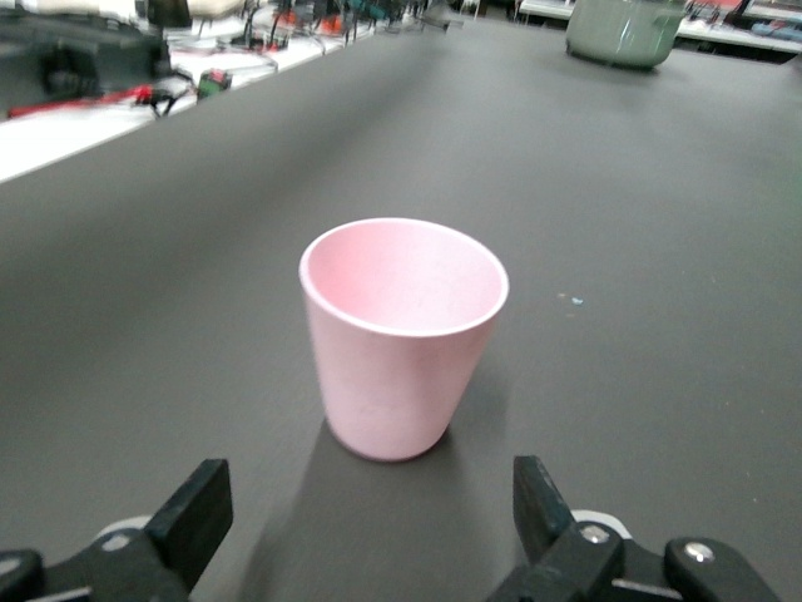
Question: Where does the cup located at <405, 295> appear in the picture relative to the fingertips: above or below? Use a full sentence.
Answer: In the picture, the cup located at <405, 295> is above the fingertips.

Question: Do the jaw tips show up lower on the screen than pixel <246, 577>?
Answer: No.

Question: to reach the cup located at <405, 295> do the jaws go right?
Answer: Yes.

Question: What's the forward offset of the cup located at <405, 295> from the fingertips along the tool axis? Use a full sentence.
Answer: Along where the gripper points, the separation between its tips and the cup located at <405, 295> is 2.4in.

